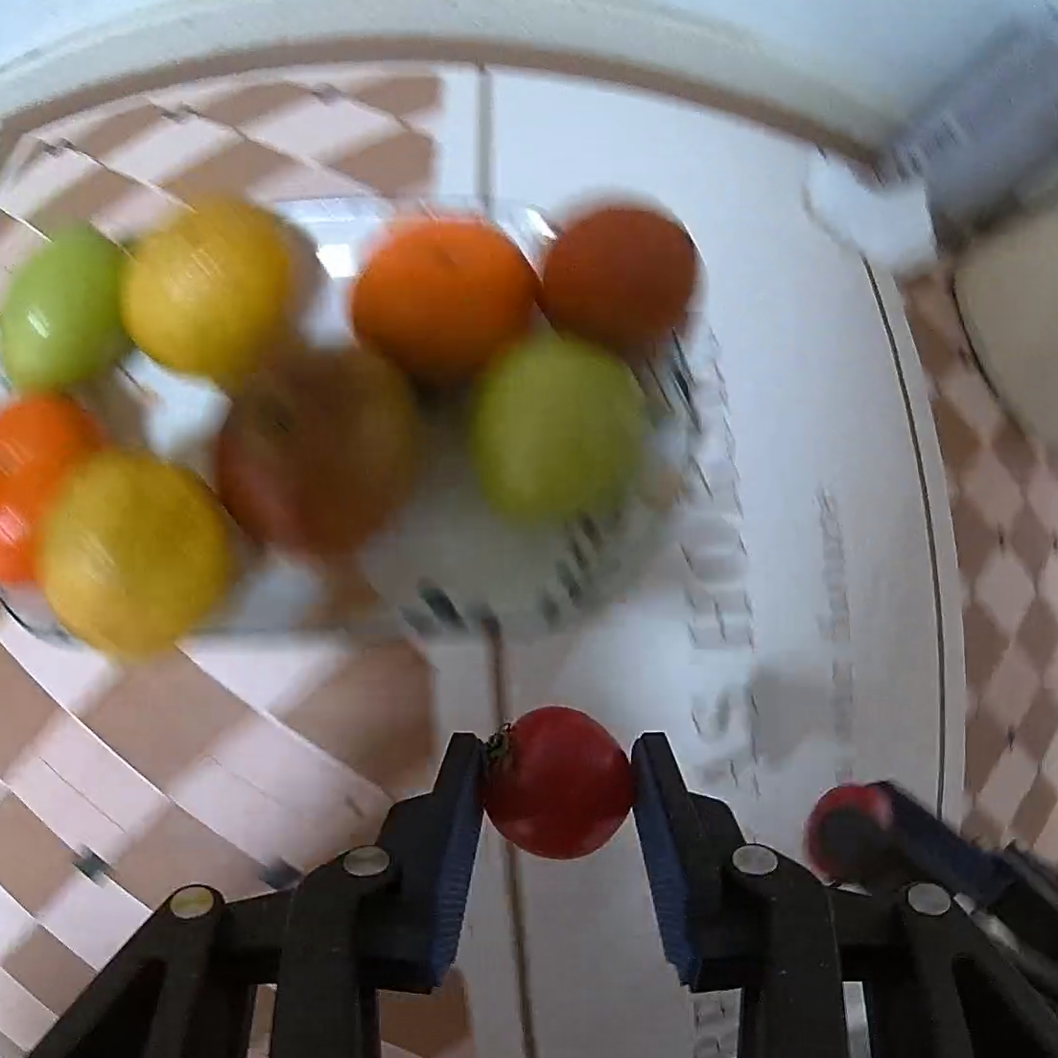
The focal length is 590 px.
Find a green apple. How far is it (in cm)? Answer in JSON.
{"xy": [557, 421], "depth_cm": 15.4}
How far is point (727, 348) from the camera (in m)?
0.244
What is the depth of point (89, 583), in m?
0.105
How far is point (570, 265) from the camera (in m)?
0.150
